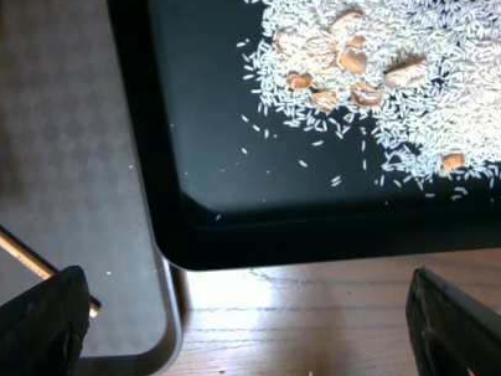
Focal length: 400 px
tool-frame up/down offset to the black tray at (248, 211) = down: 79 millimetres
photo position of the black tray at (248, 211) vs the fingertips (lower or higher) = higher
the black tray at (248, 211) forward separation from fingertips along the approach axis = 165 millimetres
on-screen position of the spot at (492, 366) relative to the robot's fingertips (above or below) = below
